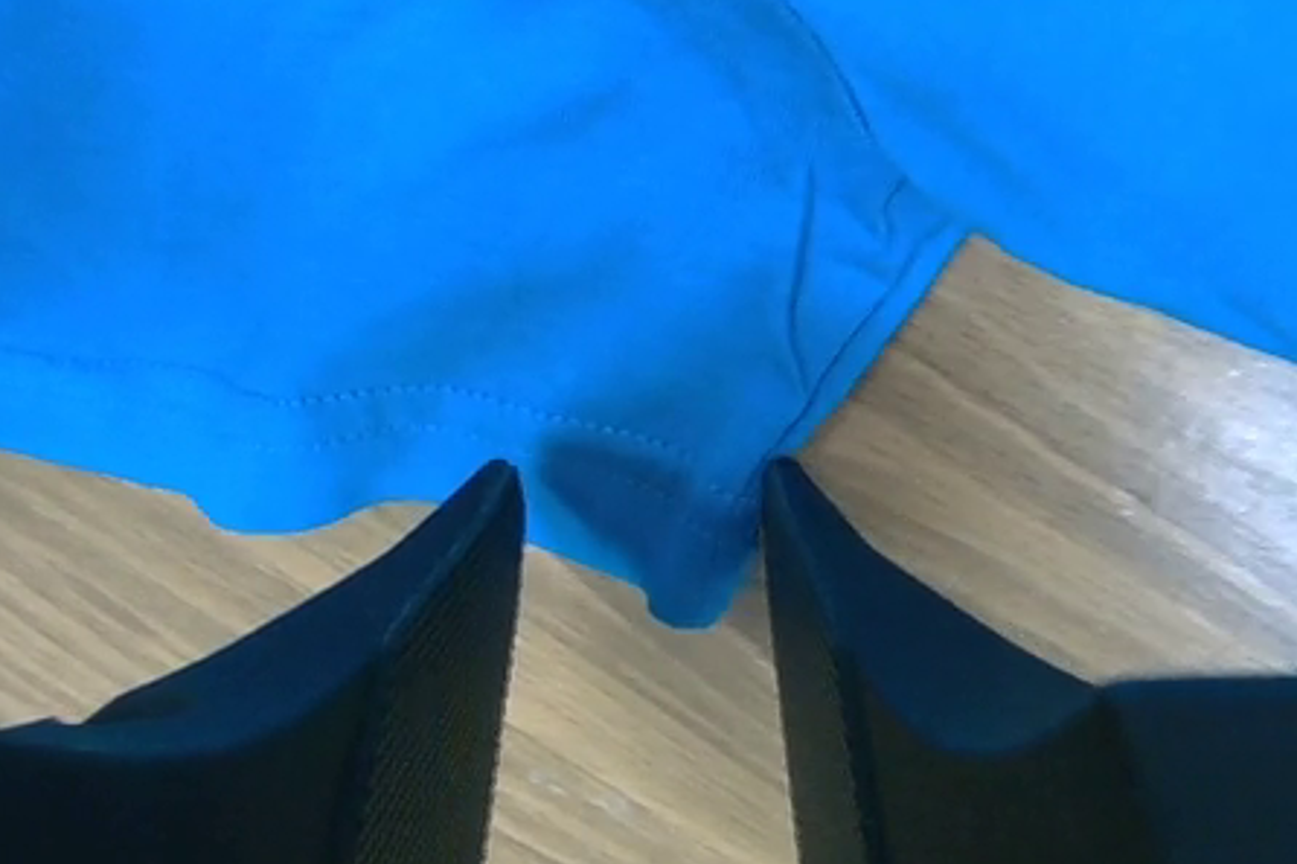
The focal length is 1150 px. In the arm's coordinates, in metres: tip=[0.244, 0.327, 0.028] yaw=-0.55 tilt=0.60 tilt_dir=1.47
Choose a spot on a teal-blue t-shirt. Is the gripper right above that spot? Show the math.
Teal-blue t-shirt: at (379, 62)
Going straight down, the gripper lands at: (650, 475)
Offset right in the picture ≈ -0.034 m
Offset up in the picture ≈ 0.053 m
Picture right, in the arm's axes = (cos(yaw), sin(yaw)) = (cos(-0.55), sin(-0.55)) = (0.853, -0.523)
Picture up, in the arm's axes = (-sin(yaw), cos(yaw)) = (0.523, 0.853)
Move = offset right × picture right + offset up × picture up = -0.034 × (0.853, -0.523) + 0.053 × (0.523, 0.853) = (-0.001, 0.063) m
Goal = tip + move = (0.244, 0.327) + (-0.001, 0.063) = (0.243, 0.390) m
Distance to move = √((-0.001)² + 0.063²) = 0.063 m
Lined up (within 0.02 m)? 0.063 ≥ 0.02, so no
